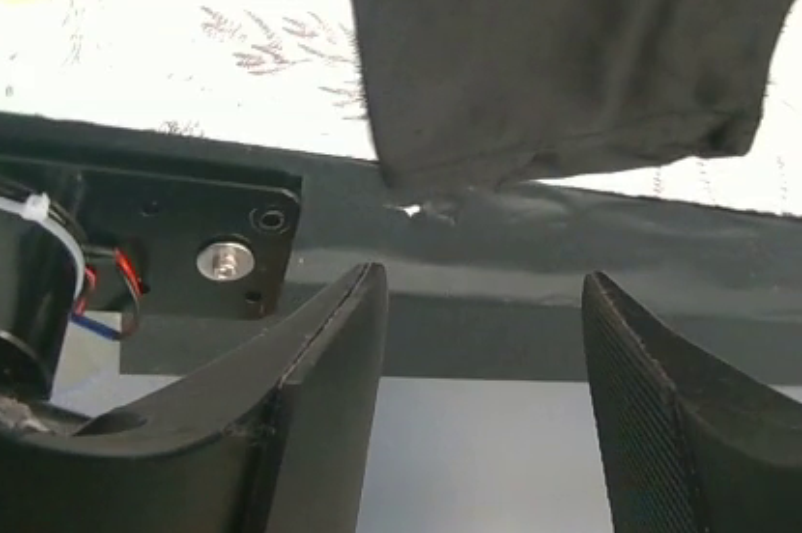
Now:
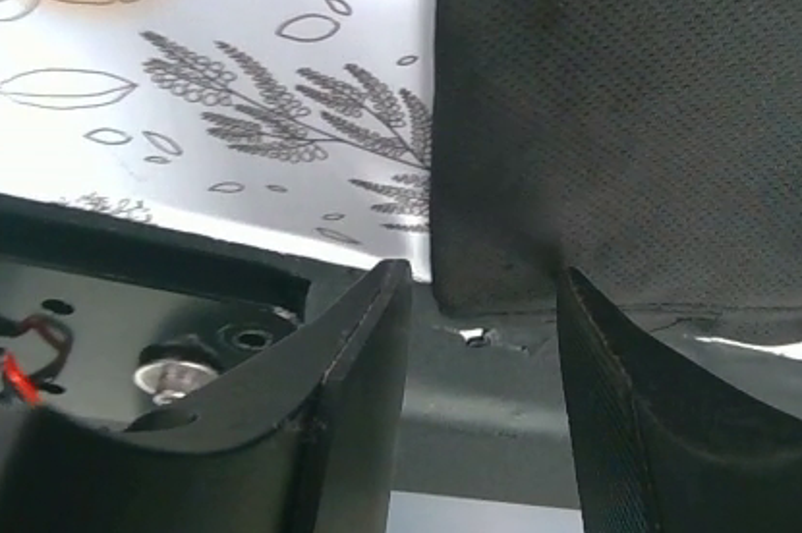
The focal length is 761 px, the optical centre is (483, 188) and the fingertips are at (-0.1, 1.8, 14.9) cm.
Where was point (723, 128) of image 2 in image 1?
[515, 18]
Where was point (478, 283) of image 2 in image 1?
[404, 148]
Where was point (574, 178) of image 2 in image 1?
[442, 67]
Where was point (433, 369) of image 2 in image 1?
[392, 243]
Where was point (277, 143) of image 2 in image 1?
[274, 67]
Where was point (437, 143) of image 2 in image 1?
[363, 54]
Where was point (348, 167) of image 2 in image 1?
[316, 78]
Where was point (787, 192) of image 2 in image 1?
[564, 54]
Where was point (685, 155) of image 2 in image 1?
[499, 40]
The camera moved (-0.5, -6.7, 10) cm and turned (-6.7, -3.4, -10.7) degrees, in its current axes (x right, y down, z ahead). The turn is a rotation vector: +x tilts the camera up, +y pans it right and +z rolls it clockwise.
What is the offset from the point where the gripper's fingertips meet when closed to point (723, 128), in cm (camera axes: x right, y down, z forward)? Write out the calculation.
In image 1: (515, 18)
Lens distortion: small
Corrected for the turn = (515, 18) rotated by (6.7, 3.4, 10.7) degrees = (603, -65)
Disparity in y = -65 − 128 = -193 px
Pixels from centre = -65 − 188 = -253 px
Depth = (focal length × move down − pixels from centre × move ahead) ÷ disparity = (761 × (-6.7) − (-253) × 10) ÷ (-193) = (-5098.7 − (-2530)) ÷ (-193) = -2568.7 ÷ (-193) = 13.3 cm
Right of the camera = (x − centre x) × depth ÷ focal length = (723 − 483) × 13.3 ÷ 761 = 4.2 cm
Down from the camera = (y − centre y) × depth ÷ focal length = (128 − 188) × 13.3 ÷ 761 = -1.0 cm
From the fingertips = (right, down, depth) − fingertips = (4.2, -1.0, 13.3) − (-0.1, 1.8, 14.9) = (4.3, -2.8, -1.6) cm
Would the fingertips close on that exact spot? no
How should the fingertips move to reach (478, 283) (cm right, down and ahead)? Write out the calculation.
In image 1: (404, 148)
Lens distortion: small
Corrected for the turn = (404, 148) rotated by (6.7, 3.4, 10.7) degrees = (466, 49)
Disparity in y = 49 − 283 = -234 px
Pixels from centre = 49 − 188 = -139 px
Depth = (focal length × move down − pixels from centre × move ahead) ÷ disparity = (761 × (-6.7) − (-139) × 10) ÷ (-234) = (-5098.7 − (-1390)) ÷ (-234) = -3708.7 ÷ (-234) = 15.8 cm
Right of the camera = (x − centre x) × depth ÷ focal length = (478 − 483) × 15.8 ÷ 761 = -0.1 cm
Down from the camera = (y − centre y) × depth ÷ focal length = (283 − 188) × 15.8 ÷ 761 = 2.0 cm
From the fingertips = (right, down, depth) − fingertips = (-0.1, 2.0, 15.8) − (-0.1, 1.8, 14.9) = (0.0, 0.2, 0.9) cm
Would the fingertips close on that exact spot? yes
